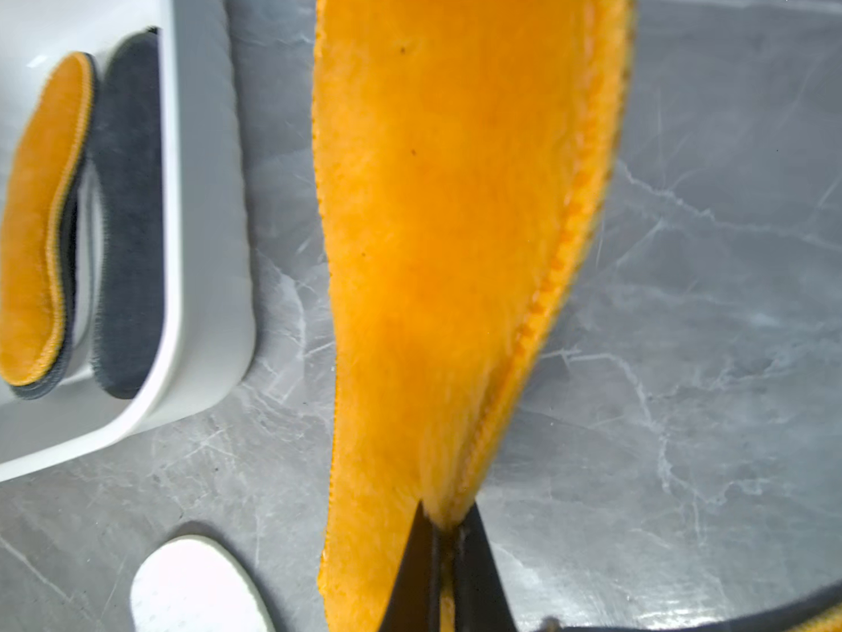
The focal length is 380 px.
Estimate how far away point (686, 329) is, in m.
0.183
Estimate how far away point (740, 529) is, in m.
0.165
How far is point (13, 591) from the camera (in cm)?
25.9
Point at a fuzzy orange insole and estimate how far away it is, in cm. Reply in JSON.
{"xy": [32, 314], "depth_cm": 24.3}
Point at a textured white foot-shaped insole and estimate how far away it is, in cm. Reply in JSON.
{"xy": [195, 603], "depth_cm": 21.6}
